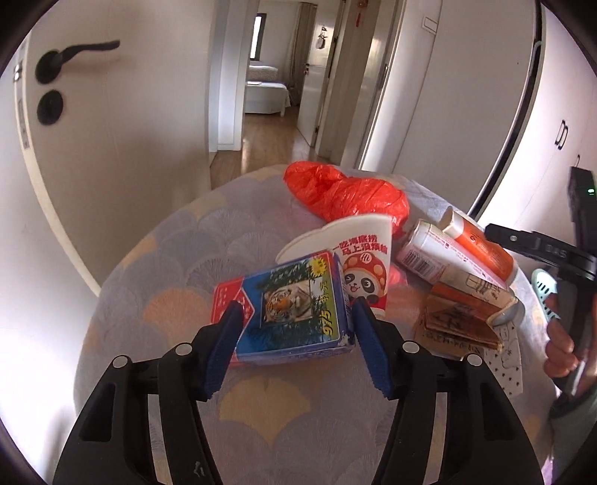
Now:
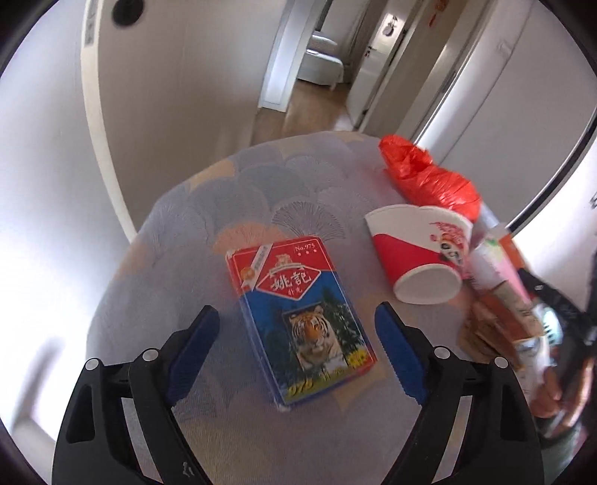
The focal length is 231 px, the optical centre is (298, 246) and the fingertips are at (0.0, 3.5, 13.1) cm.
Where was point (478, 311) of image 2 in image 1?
[432, 302]
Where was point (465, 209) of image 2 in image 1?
[388, 211]
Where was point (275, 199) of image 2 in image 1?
[188, 264]
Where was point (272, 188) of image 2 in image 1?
[186, 253]
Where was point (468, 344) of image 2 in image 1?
[424, 340]
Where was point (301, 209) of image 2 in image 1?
[211, 266]
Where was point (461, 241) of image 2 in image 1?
[381, 245]
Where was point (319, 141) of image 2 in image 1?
[233, 189]
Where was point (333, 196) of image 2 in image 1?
[243, 244]
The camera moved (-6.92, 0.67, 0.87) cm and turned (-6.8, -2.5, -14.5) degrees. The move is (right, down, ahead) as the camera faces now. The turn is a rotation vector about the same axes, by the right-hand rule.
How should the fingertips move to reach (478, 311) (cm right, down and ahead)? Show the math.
In image 1: (432, 302)
Lens distortion: too large to triangulate
Depth ≈ 15.6 cm
Right of the camera ≈ 16.3 cm
Down from the camera ≈ 5.9 cm
From the fingertips = (right, down, depth) − fingertips = (16.3, 5.9, 15.6) − (0.0, 3.5, 13.1) = (16.3, 2.4, 2.5) cm
Would closing now pinch that exact spot? no
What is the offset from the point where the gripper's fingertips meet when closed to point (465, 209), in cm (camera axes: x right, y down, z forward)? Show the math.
In image 1: (388, 211)
Lens distortion: too large to triangulate
Depth ≈ 17.5 cm
Right of the camera ≈ 15.8 cm
Down from the camera ≈ -3.5 cm
From the fingertips = (right, down, depth) − fingertips = (15.8, -3.5, 17.5) − (0.0, 3.5, 13.1) = (15.8, -7.0, 4.4) cm
Would closing now pinch that exact spot? no
